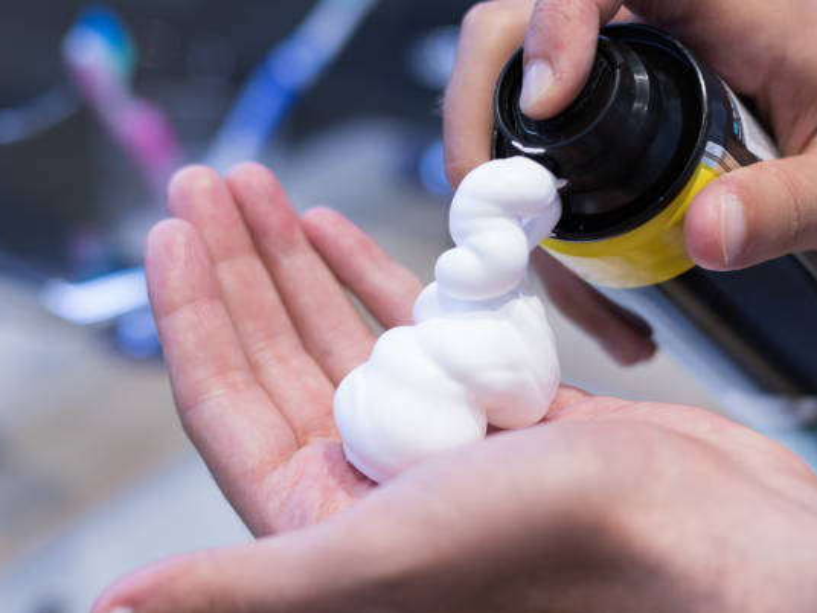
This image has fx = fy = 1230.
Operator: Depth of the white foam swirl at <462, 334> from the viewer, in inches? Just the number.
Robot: 11.9
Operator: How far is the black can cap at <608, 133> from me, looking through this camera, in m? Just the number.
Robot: 0.281
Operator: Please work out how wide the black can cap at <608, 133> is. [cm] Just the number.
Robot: 5.1
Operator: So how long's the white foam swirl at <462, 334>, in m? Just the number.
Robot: 0.086
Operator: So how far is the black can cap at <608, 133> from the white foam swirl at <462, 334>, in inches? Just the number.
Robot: 2.4
